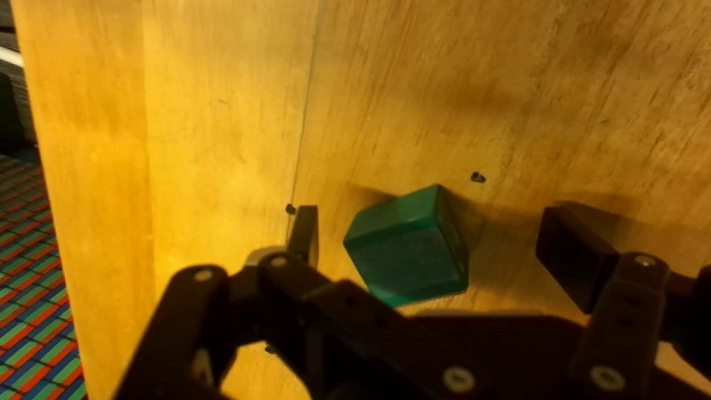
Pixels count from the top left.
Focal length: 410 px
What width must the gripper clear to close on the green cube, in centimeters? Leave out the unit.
4.4

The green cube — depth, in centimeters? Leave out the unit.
15.4

